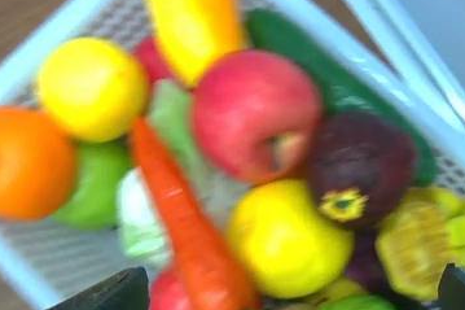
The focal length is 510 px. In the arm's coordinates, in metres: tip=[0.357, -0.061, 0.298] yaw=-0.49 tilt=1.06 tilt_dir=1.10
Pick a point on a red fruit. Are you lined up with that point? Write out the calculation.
Red fruit: pixel (255, 110)
Where the gripper would land if lowered vertically: (301, 294)
Gap right in the image: about -0.024 m
Gap up in the image: about 0.097 m
Image right, in the arm's axes = (cos(yaw), sin(yaw)) = (cos(-0.49), sin(-0.49)) = (0.882, -0.471)
Image up, in the arm's axes = (-sin(yaw), cos(yaw)) = (0.471, 0.882)
Move = gap right * image right + gap up * image up = -0.024 * (0.882, -0.471) + 0.097 * (0.471, 0.882) = (0.025, 0.097) m
Goal = tip + move = (0.357, -0.061) + (0.025, 0.097) = (0.382, 0.036) m
Length of the move = sqrt(0.025^2 + 0.097^2) = 0.100 m
Lined up (within 0.02 m)? 0.100 >= 0.02, so no
